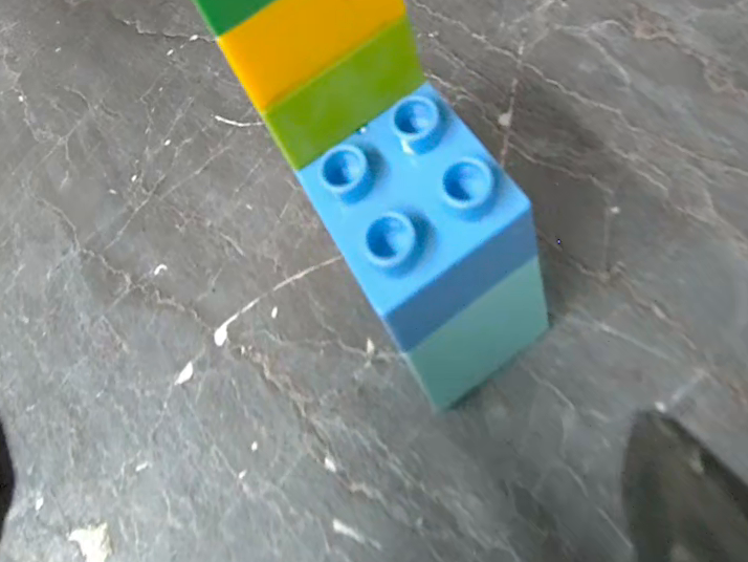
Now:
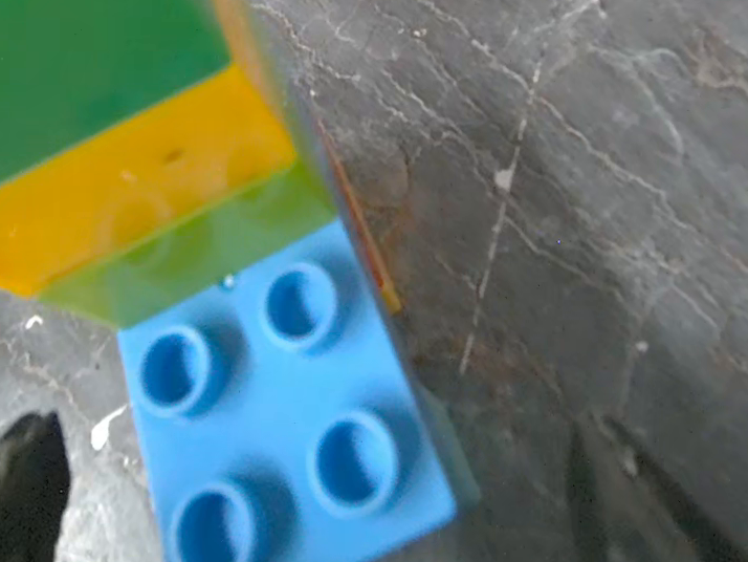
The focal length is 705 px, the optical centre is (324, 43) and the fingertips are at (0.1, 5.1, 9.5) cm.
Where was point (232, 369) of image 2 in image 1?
[377, 168]
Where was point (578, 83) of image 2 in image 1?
[552, 50]
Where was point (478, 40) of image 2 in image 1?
[476, 33]
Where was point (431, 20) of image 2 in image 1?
[440, 25]
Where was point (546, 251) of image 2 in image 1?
[540, 160]
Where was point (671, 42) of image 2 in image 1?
[614, 15]
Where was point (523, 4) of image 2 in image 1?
[506, 6]
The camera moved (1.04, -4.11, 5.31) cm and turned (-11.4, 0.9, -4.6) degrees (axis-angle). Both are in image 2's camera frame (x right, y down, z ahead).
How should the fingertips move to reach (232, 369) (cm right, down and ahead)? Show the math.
Same point in image 1: (377, 168)
Lens distortion: small
Without the rotation = (377, 168) rotated by (11.4, -0.9, 4.6) degrees = (361, 30)
Shift in y = 30 - 369 = -339 px
Pixels from centre = 30 - 43 = -13 px
Depth = (focal length * move down - pixels from centre * move ahead) / shift = (705 * (-4.11) - (-13) * 5.31) / (-339) = (-2897.55 - (-69.03)) / (-339) = -2828.52 / (-339) = 8.3 cm
Right of the camera ≈ -1.1 cm
Down from the camera ≈ 3.6 cm
Offset = (right, down, depth) - fingertips = (-1.1, 3.6, 8.3) - (0.1, 5.1, 9.5) = (-1.2, -1.5, -1.2) cm
Would the fingertips close on that exact spot? no
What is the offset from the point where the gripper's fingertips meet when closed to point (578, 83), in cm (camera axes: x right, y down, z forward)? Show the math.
Same point in image 1: (552, 50)
Lens distortion: small
Without the rotation = (552, 50) rotated by (11.4, -0.9, 4.6) degrees = (548, -73)
Shift in y = -73 - 83 = -156 px
Pixels from centre = -73 - 43 = -116 px
Depth = (focal length * move down - pixels from centre * move ahead) / shift = (705 * (-4.11) - (-116) * 5.31) / (-156) = (-2897.55 - (-615.96)) / (-156) = -2281.59 / (-156) = 14.6 cm
Right of the camera = (x - centre x) * depth / focal length = (578 - 324) * 14.6 / 705 = 5.3 cm
Down from the camera = (y - centre y) * depth / focal length = (83 - 43) * 14.6 / 705 = 0.8 cm
Offset = (right, down, depth) - fingertips = (5.3, 0.8, 14.6) - (0.1, 5.1, 9.5) = (5.2, -4.3, 5.1) cm
Would the fingertips close on that exact spot? no
